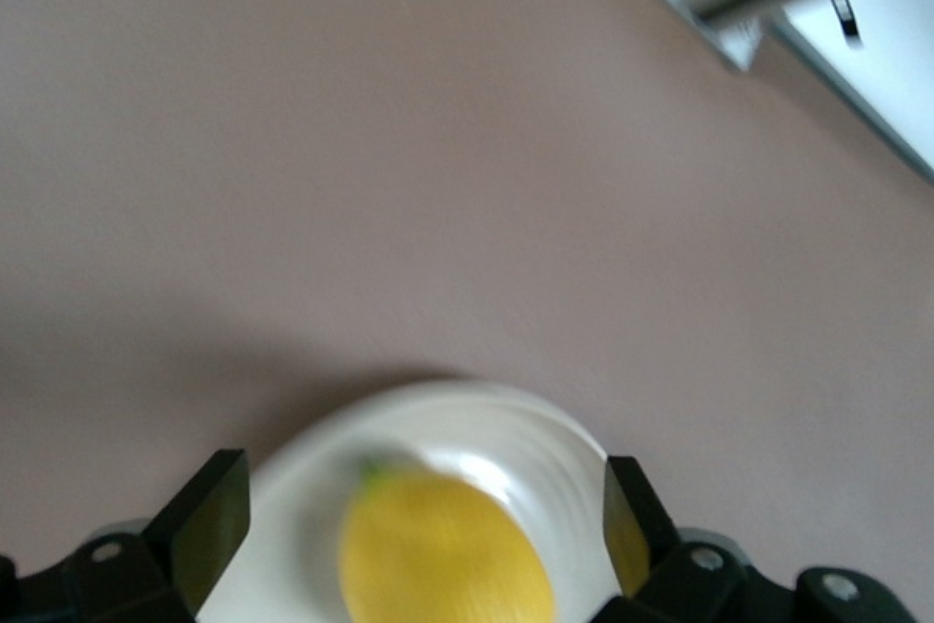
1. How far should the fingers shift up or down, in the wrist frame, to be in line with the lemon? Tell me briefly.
About 35 mm down.
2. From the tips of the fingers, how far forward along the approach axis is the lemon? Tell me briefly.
Around 25 mm to go.
